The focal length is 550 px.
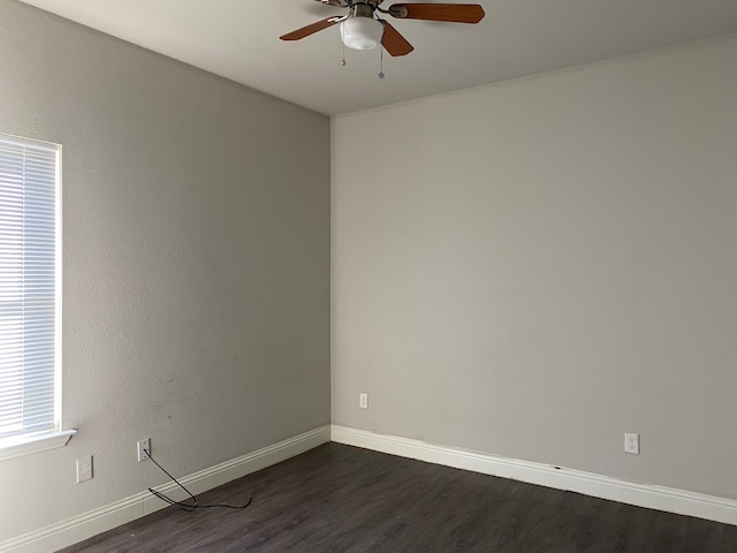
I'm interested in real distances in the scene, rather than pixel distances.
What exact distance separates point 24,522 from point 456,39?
328cm

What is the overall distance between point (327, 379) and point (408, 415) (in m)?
0.76

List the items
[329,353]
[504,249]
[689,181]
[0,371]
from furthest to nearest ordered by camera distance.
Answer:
[329,353], [504,249], [689,181], [0,371]

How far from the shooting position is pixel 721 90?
9.88ft

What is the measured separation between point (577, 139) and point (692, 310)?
1227 mm

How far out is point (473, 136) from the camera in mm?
3834

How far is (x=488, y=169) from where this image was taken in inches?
149

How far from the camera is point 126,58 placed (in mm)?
3045

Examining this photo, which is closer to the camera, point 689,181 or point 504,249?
point 689,181

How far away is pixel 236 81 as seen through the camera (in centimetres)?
367

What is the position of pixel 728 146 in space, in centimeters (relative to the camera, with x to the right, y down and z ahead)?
(198, -71, 300)

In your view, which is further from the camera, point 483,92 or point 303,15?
point 483,92

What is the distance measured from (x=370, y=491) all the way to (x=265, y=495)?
656 millimetres

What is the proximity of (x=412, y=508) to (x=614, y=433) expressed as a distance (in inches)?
51.3

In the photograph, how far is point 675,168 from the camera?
314 centimetres

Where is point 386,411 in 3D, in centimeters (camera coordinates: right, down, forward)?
(14, 105, 422)

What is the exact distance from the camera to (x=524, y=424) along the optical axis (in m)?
3.63

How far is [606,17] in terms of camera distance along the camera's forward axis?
2.76m

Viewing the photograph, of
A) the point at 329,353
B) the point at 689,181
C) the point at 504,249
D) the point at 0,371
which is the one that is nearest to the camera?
the point at 0,371

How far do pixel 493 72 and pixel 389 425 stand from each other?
8.67ft

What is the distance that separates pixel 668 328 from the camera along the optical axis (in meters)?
3.16

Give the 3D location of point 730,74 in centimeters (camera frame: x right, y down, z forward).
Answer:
(198, -111, 299)

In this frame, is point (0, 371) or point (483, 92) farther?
point (483, 92)
